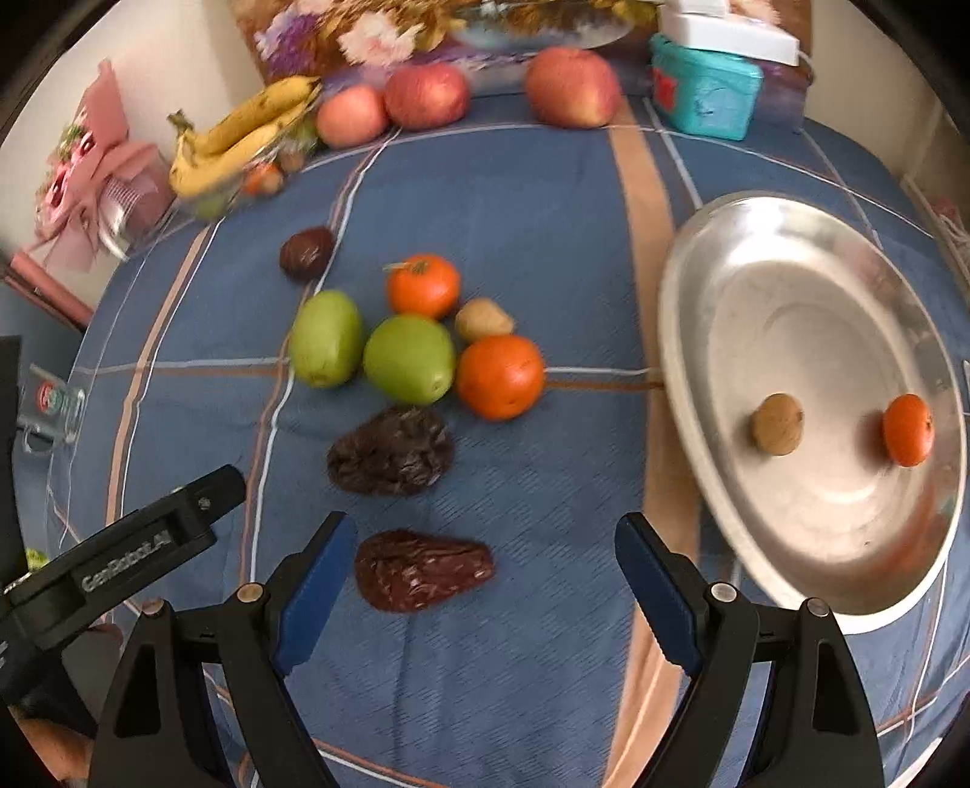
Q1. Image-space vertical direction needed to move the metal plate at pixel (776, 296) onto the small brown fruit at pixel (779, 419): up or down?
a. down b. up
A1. a.

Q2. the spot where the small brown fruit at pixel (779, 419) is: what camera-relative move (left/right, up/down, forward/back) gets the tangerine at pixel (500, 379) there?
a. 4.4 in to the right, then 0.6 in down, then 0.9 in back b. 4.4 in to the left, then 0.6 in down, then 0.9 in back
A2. a.

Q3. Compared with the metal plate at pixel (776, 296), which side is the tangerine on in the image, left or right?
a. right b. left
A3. b.

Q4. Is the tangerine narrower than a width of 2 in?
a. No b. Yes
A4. b.

